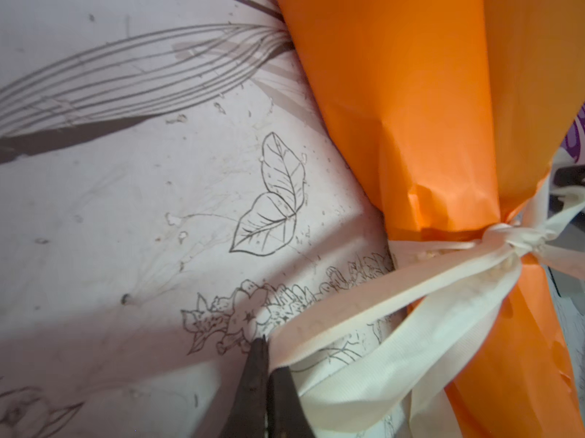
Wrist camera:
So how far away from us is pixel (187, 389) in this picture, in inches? 3.2 in
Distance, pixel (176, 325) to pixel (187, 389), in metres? 0.020 m
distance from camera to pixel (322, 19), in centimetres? 12.9 cm
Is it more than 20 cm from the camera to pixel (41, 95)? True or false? False
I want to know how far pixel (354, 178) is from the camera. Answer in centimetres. 16.5 cm
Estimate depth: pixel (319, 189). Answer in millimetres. 143 mm
